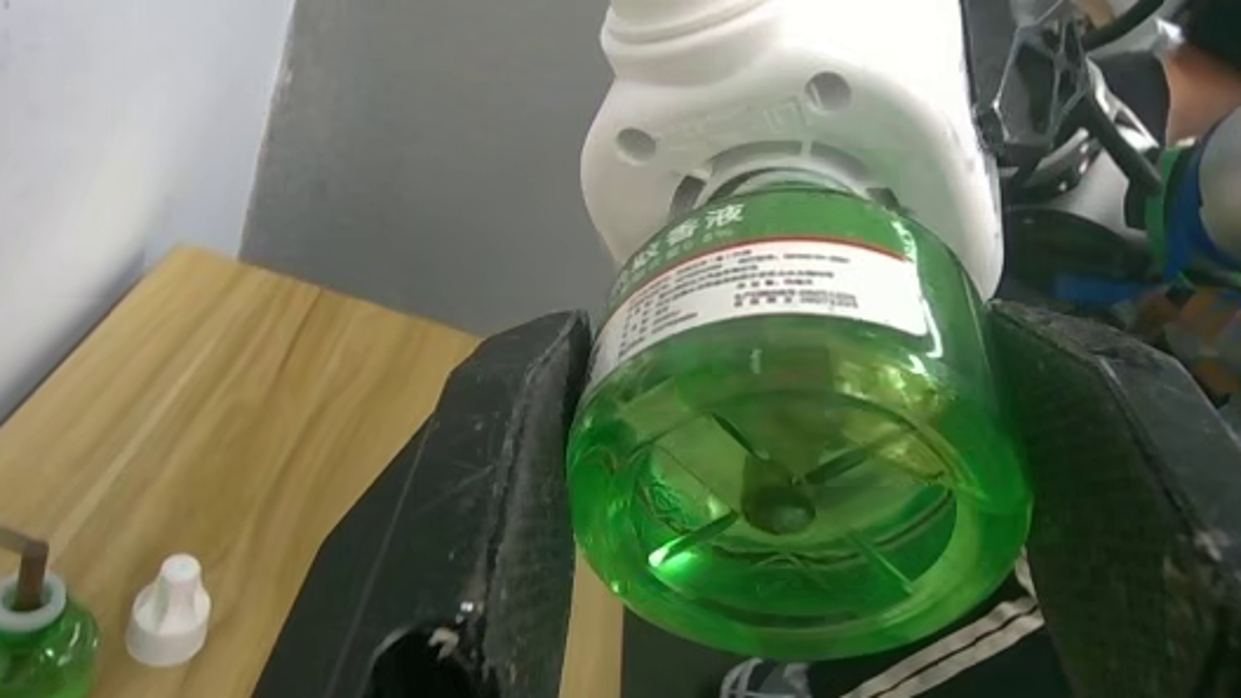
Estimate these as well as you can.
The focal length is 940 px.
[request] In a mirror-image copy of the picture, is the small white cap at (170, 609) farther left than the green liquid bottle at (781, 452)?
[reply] No.
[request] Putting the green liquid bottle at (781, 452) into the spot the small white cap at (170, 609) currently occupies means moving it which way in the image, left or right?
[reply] Left.
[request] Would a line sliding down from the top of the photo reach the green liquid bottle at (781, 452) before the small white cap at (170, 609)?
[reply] Yes.
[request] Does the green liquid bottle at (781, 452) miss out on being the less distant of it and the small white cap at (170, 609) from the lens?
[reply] No.
